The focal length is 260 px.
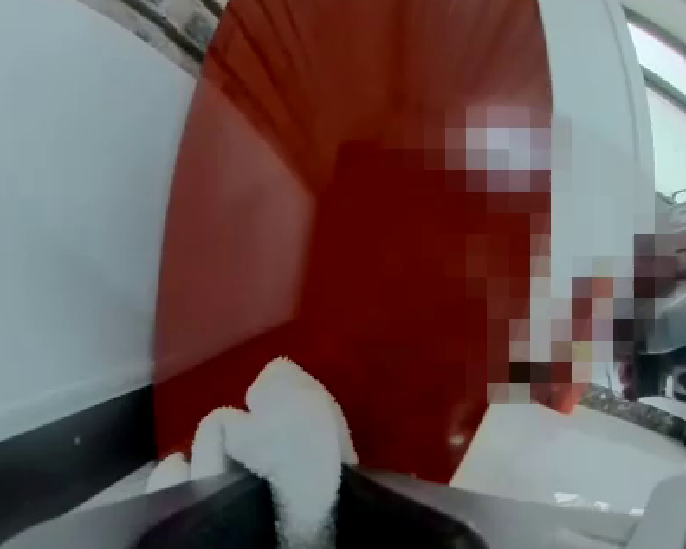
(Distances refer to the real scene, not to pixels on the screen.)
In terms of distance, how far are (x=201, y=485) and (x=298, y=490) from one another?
0.034 meters

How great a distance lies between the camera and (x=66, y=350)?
96 millimetres

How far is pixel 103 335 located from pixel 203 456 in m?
0.108

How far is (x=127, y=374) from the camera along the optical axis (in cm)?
13.0

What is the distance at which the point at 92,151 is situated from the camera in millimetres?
118

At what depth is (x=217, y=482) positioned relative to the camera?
0.059 meters

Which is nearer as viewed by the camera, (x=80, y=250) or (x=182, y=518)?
(x=182, y=518)

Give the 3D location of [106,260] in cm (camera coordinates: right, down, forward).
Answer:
(-14.3, -1.6, 12.5)

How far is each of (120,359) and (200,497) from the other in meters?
0.134

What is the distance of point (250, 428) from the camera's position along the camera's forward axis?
80 millimetres

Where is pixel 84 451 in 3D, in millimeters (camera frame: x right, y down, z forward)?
(-160, 102, 89)

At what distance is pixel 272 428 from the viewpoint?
7.8 centimetres

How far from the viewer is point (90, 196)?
11.9cm

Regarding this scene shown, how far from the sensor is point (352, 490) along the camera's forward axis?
7.1 centimetres

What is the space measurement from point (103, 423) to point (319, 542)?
154 millimetres

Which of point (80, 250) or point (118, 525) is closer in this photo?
point (118, 525)

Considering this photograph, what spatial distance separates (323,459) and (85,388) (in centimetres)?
15.1

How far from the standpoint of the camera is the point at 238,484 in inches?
2.42

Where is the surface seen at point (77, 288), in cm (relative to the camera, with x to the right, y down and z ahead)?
(-15.1, -0.1, 10.6)

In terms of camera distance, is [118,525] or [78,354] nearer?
[118,525]

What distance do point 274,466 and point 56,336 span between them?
0.144 m
